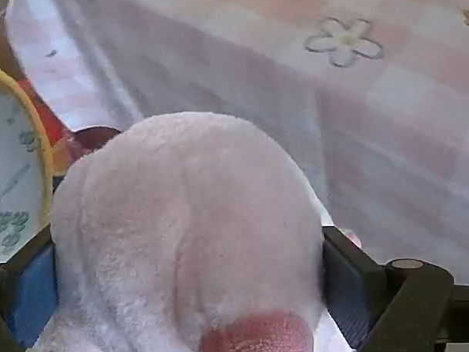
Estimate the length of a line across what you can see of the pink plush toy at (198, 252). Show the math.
True span ≈ 5.4 cm
Opposite edges: (57, 251), (320, 253)
Span in the image = sqrt((320 - 57)^2 + (253 - 251)^2) = 263 px
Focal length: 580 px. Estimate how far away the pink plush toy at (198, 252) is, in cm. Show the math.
Distance from the camera = focal length * true span / span in the image = 580 * 5.4 / 263 = 11.9 cm
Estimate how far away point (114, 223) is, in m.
0.111
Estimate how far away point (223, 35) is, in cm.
31.5
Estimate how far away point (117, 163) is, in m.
0.120
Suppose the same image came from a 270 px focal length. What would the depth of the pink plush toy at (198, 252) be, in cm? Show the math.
Distance from the camera = focal length * true span / span in the image = 270 * 5.4 / 263 = 5.5 cm
